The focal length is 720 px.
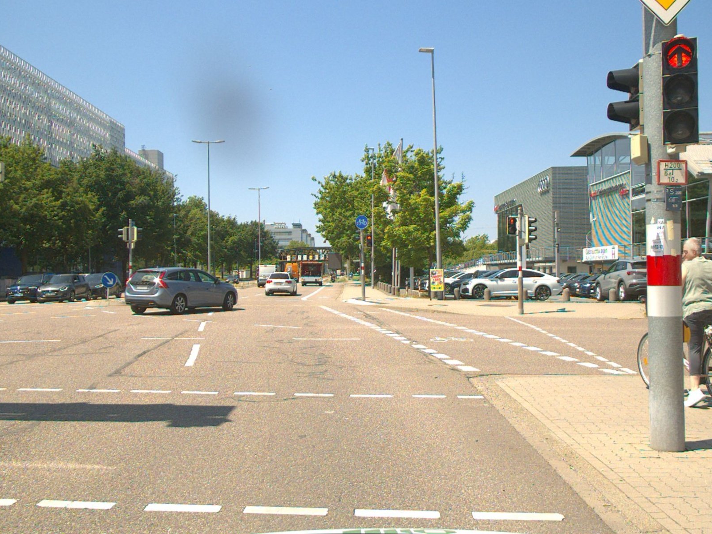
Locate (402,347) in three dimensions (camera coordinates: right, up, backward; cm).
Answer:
(86, -143, -1338)

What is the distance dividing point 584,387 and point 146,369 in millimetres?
6075

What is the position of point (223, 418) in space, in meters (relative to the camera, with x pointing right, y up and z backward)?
(-1.32, -1.44, -7.22)

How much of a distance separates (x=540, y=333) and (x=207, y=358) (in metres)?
7.59

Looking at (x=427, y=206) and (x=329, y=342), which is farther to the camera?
(x=427, y=206)

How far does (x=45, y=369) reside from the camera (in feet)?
34.4

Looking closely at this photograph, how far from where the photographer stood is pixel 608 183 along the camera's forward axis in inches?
2317

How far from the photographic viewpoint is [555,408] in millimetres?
7594

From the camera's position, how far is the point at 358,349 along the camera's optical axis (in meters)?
13.1

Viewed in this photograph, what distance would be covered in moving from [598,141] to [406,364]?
5495cm

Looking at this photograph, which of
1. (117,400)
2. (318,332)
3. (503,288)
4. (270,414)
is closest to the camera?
(270,414)

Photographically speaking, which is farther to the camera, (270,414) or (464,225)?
(464,225)

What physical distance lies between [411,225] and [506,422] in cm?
2805

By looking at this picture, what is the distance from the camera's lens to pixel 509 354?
1218cm

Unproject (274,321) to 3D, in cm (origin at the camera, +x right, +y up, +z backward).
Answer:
(-224, -143, -1990)

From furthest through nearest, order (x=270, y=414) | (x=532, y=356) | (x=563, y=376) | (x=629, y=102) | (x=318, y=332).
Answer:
(x=318, y=332), (x=532, y=356), (x=563, y=376), (x=270, y=414), (x=629, y=102)

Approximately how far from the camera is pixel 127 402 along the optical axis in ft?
25.8

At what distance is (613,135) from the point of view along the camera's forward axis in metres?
57.5

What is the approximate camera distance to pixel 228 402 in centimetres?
795

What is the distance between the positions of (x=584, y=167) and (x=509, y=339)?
65.5m

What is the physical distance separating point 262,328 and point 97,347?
5.00 meters

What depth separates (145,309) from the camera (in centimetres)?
2308

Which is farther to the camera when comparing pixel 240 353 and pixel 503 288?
pixel 503 288
